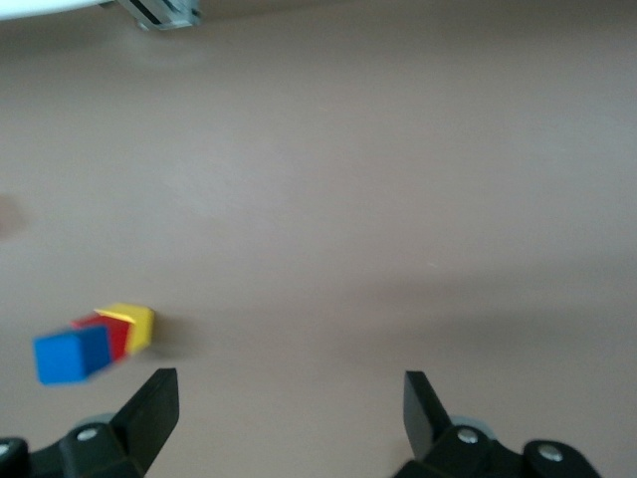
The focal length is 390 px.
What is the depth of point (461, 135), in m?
0.49
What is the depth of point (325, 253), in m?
0.51
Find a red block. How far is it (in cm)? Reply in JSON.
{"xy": [117, 328], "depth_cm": 46.2}
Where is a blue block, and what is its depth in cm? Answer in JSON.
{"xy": [70, 356], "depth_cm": 39.3}
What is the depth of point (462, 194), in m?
0.49
